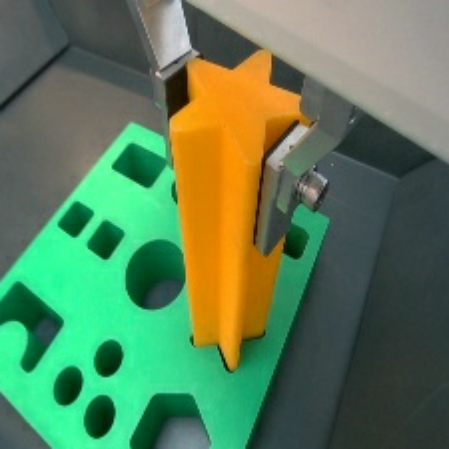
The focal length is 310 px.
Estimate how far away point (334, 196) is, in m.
0.358
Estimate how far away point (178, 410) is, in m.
0.249
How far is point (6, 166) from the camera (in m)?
0.413
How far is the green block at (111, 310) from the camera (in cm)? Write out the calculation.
Actual span ≈ 23.2 cm
Opposite edges: (16, 264), (267, 387)
Span in the image = √((267 - 16)² + (387 - 264)²) = 280 px
Distance from the camera = focal length · actual span / span in the image = 310 · 23.2 / 280 = 25.7 cm
